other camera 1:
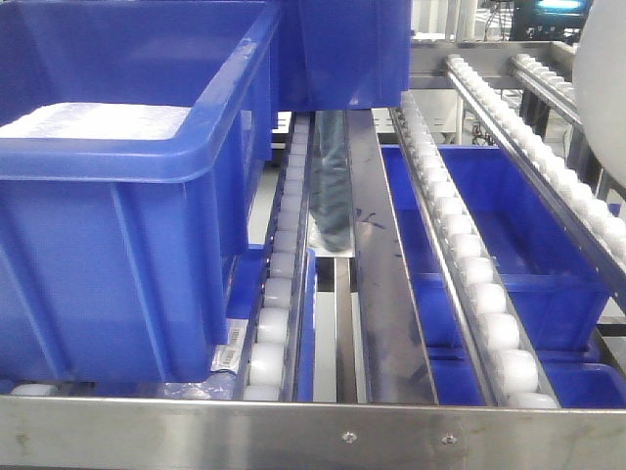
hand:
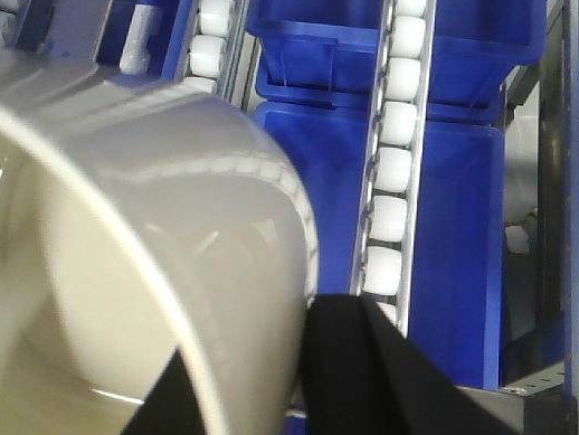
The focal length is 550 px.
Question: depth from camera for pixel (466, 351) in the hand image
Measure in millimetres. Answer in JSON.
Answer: {"estimate_mm": 725}

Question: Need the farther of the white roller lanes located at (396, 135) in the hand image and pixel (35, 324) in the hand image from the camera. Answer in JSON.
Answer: {"estimate": "white roller lanes located at (396, 135) in the hand image"}

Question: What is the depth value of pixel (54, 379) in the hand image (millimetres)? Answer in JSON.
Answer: {"estimate_mm": 164}

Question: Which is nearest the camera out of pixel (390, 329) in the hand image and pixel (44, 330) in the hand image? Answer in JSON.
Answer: {"estimate": "pixel (390, 329) in the hand image"}

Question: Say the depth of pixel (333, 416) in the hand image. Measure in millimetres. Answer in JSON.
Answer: {"estimate_mm": 85}

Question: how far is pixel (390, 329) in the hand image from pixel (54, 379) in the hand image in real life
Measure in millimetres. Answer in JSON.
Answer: {"estimate_mm": 110}

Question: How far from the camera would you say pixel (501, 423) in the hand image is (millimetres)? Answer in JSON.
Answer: {"estimate_mm": 76}

